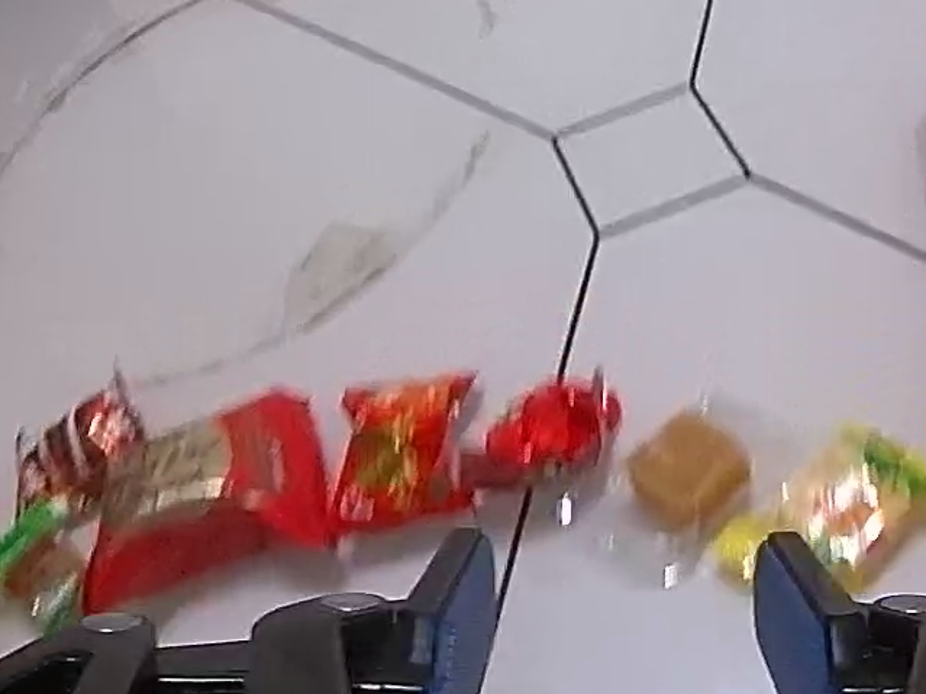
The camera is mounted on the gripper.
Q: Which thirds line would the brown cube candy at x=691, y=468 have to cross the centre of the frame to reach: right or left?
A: Left
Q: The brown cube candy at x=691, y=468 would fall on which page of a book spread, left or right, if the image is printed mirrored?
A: Left
